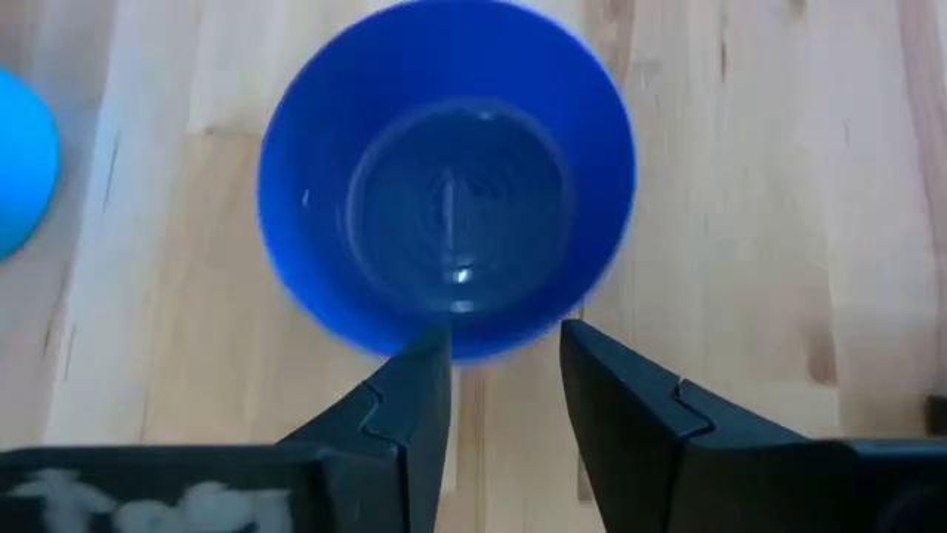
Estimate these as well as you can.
Prompt: quick check: the blue bowl at (x=432, y=52) left or right of the tool tip
[A] left
[B] right
Response: [A]

Prompt: How deep is the blue bowl at (x=432, y=52) relative to the fingertips, in the gripper's pointing direction?
[A] 9.5 centimetres
[B] 19.2 centimetres
Response: [A]

Prompt: in gripper frame, up/down to the blue bowl at (x=432, y=52)?
[A] up 6.6 centimetres
[B] down 6.6 centimetres
Response: [A]

